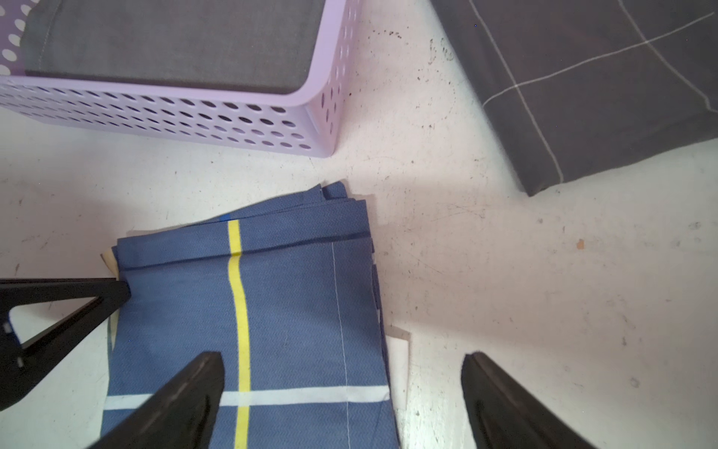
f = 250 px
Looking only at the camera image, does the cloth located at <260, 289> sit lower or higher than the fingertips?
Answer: higher
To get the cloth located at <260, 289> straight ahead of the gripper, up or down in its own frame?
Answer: down
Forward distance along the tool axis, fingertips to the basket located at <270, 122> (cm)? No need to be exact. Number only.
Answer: 11
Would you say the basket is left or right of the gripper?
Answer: left
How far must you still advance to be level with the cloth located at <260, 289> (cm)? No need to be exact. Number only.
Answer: 9
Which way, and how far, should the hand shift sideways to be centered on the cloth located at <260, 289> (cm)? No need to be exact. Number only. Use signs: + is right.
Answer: -7
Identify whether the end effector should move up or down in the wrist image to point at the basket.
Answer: up
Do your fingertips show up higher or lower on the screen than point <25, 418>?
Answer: higher
